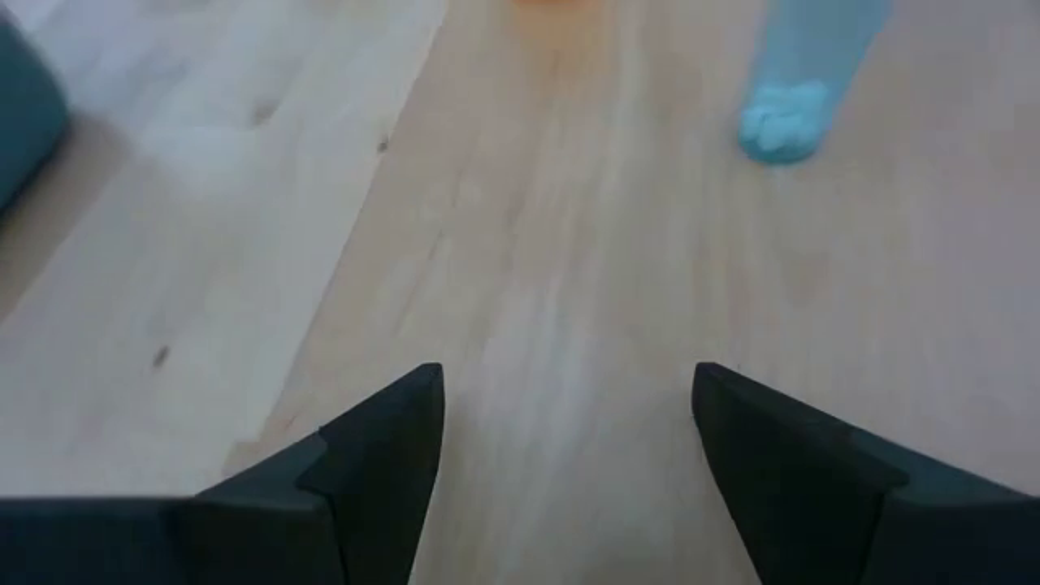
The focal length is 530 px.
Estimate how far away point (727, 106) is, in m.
0.153
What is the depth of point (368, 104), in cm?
17.3
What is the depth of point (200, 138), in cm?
17.6
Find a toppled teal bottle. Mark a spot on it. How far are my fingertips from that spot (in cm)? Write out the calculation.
Where the fingertips would meet: at (573, 390), depth ≈ 11.0 cm
Toppled teal bottle: at (818, 33), depth ≈ 11.2 cm
Ahead = object depth - fingertip depth = 11.2 - 11.0 = 0.2 cm
Right of the fingertips ≈ 5.3 cm
Down from the fingertips ≈ -7.6 cm
Total distance = √(ahead² + right² + down²) = √(0.2² + 5.3² + (-7.6)²) = 9.3 cm
